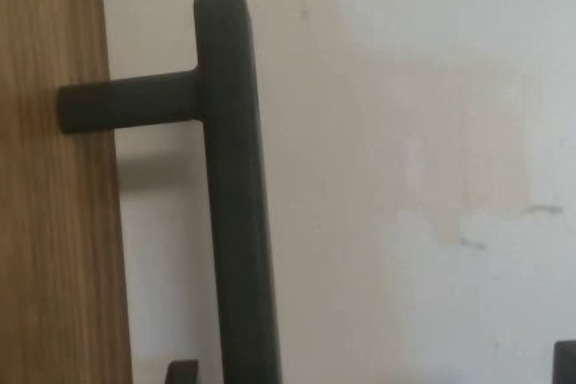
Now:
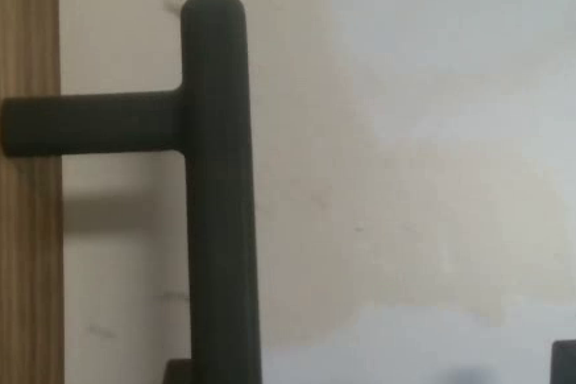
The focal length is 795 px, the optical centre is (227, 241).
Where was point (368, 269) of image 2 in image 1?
out of view
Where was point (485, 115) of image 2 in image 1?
out of view
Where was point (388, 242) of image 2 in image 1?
out of view
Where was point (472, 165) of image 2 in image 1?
out of view
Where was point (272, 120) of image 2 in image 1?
out of view
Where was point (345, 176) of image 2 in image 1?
out of view
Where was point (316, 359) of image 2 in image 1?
out of view
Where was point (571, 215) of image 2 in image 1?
out of view
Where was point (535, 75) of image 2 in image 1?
out of view
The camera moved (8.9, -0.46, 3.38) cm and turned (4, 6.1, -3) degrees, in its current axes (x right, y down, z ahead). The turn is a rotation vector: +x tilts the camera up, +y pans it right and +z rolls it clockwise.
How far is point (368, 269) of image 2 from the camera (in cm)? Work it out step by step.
Same point in image 1: out of view, so can't triangulate
Depth by eye ≈ 23.7 cm
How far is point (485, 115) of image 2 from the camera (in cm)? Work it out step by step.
Same point in image 1: out of view, so can't triangulate
Depth by eye ≈ 24.1 cm
